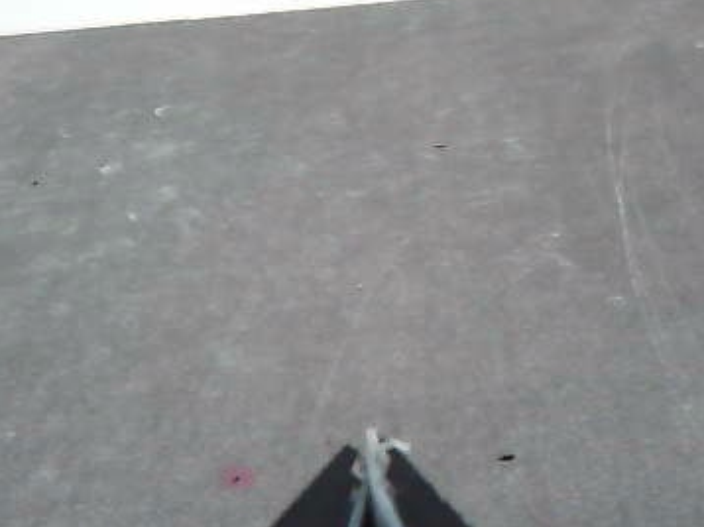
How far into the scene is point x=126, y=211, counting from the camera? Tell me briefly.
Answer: The camera sees point x=126, y=211 at a depth of 463 millimeters.
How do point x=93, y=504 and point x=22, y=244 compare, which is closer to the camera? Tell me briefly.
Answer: In the depth comparison of point x=93, y=504 and point x=22, y=244, the closer one is point x=93, y=504.
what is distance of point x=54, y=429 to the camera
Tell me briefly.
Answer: The range from the camera to point x=54, y=429 is 323 millimeters.
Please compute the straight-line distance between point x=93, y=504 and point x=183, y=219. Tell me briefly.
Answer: The 3D distance between point x=93, y=504 and point x=183, y=219 comes to 189 millimeters.
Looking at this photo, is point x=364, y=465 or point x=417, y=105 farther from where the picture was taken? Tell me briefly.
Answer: Between point x=364, y=465 and point x=417, y=105, the one lying at greater depth is point x=417, y=105.
